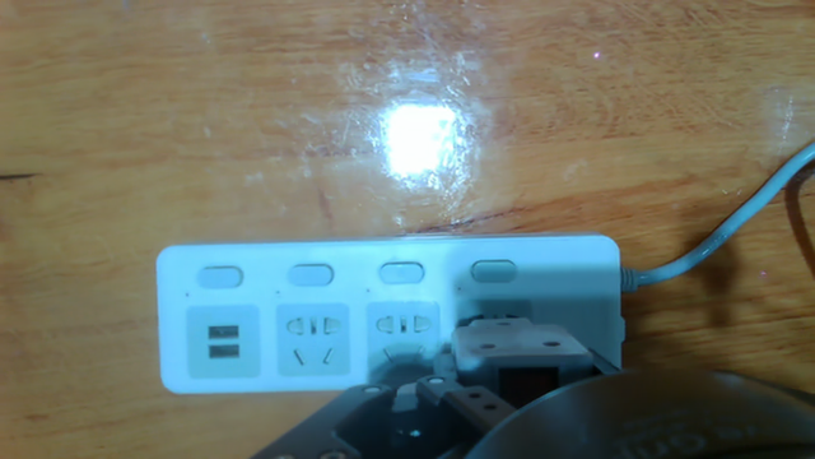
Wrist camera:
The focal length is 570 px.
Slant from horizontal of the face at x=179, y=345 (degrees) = 1
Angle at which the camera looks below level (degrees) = 86
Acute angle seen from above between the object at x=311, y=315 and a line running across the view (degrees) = 2
